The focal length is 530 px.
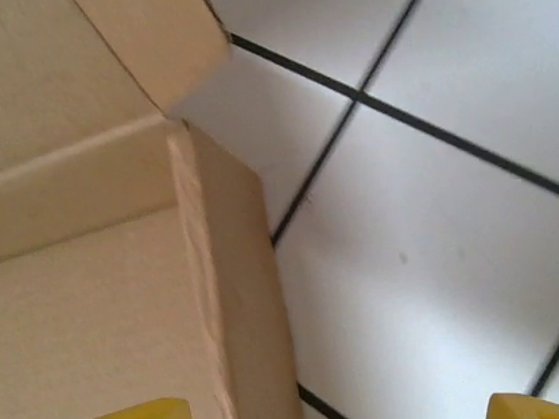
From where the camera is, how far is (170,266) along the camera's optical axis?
8.25 inches

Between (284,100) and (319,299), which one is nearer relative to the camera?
(319,299)

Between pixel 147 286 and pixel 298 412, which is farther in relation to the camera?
pixel 147 286

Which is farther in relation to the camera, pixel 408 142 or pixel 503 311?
pixel 408 142

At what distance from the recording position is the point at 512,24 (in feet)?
0.58

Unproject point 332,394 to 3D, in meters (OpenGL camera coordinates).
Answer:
(0.018, -0.062, -0.175)

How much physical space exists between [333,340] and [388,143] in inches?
2.79

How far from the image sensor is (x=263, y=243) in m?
0.19

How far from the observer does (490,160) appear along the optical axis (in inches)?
6.71

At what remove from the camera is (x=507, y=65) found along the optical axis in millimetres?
175

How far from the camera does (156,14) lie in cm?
13.3

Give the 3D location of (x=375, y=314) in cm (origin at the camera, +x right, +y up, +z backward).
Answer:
(3.2, -3.5, -17.5)

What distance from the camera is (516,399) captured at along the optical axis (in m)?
0.08

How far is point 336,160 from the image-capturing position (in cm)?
19.2

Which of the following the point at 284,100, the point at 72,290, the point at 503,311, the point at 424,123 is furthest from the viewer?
the point at 72,290

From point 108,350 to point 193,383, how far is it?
4.0cm

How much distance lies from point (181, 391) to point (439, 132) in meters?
0.13

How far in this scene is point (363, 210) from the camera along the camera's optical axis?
0.18m

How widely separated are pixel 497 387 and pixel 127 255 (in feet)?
0.48

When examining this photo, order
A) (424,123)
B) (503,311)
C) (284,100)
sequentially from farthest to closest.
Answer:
(284,100) → (424,123) → (503,311)

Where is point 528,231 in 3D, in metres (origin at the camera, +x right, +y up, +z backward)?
(0.079, -0.007, -0.161)

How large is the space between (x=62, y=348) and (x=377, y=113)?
0.16 m
